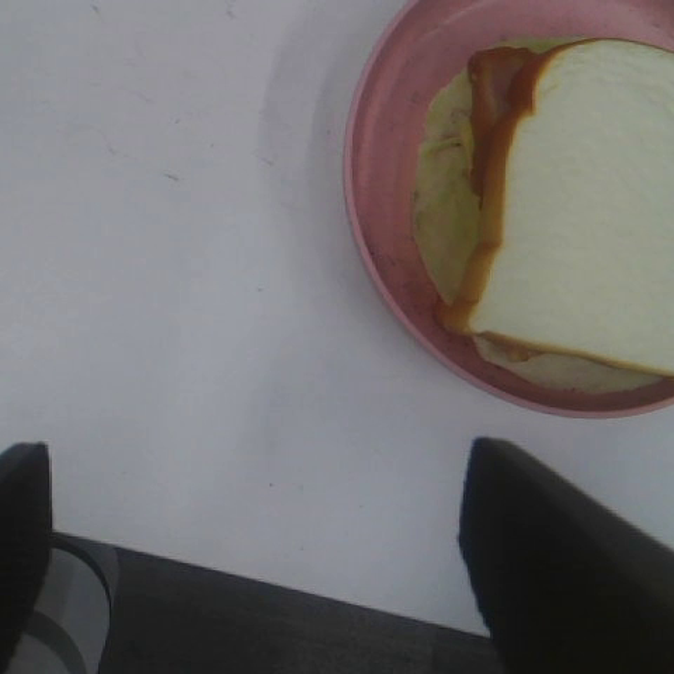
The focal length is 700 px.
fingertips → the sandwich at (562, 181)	22 cm.
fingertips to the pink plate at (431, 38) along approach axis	24 cm.
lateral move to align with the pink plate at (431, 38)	Right: 8 cm.
